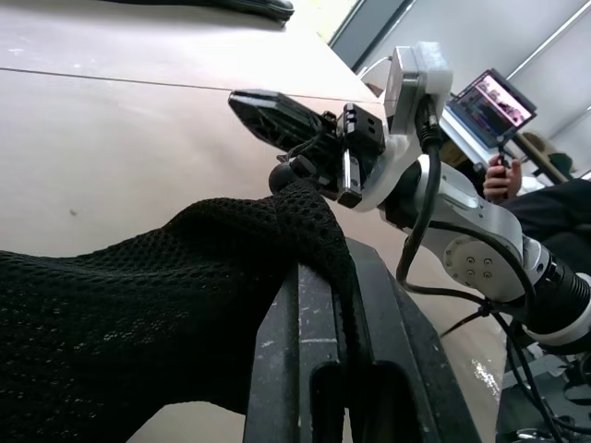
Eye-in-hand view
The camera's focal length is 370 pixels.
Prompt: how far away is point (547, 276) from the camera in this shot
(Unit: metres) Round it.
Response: Depth: 0.27 m.

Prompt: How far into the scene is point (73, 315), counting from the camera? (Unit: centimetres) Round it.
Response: Close to 8 cm.

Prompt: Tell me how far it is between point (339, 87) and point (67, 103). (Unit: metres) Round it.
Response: Roughly 0.47 m in a straight line.

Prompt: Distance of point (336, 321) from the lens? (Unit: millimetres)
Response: Estimated at 64 mm.

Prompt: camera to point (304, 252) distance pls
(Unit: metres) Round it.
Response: 0.08 m or so.

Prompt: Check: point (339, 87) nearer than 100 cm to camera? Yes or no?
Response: yes

